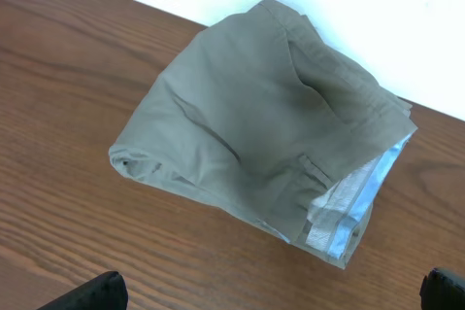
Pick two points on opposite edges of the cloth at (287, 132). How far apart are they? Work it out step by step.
Actual span ≈ 26.6 cm
Endpoints: (164, 70), (383, 180)
Span in the image = sqrt((383 - 164)^2 + (180 - 70)^2) = 245 px
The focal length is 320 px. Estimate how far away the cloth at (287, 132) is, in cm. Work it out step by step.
Depth = focal length * actual span / span in the image = 320 * 26.6 / 245 = 34.7 cm
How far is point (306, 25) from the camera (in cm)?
35.0
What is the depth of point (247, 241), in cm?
34.7
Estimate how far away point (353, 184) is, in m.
0.355
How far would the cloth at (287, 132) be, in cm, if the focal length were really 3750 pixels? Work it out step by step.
Depth = focal length * actual span / span in the image = 3750 * 26.6 / 245 = 407.1 cm
